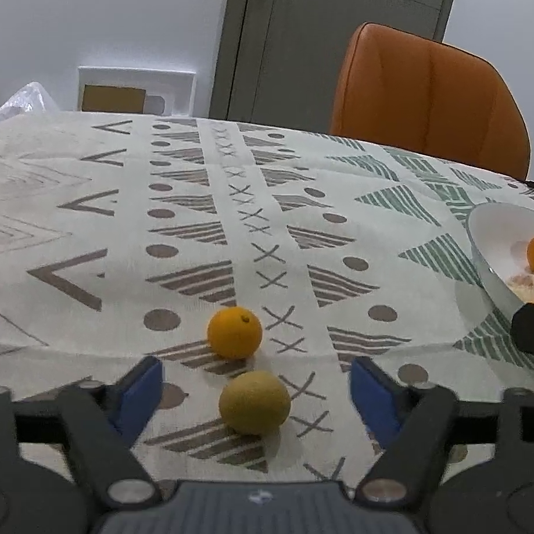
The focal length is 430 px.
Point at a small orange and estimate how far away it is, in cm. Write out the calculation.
Position in the image: (235, 332)
Edges: (207, 334), (262, 334)
Size in pixels = 262 - 207 = 55 px
Physical size ≈ 2.6 cm
Depth = focal length * physical size / size in pixels = 430 * 2.6 / 55 = 20.3 cm
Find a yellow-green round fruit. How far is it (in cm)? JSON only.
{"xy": [255, 401], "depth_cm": 16.0}
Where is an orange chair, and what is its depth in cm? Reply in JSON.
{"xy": [432, 101], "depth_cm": 77.6}
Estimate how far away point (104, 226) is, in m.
0.264
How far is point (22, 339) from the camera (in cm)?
18.1
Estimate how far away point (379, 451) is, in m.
0.171
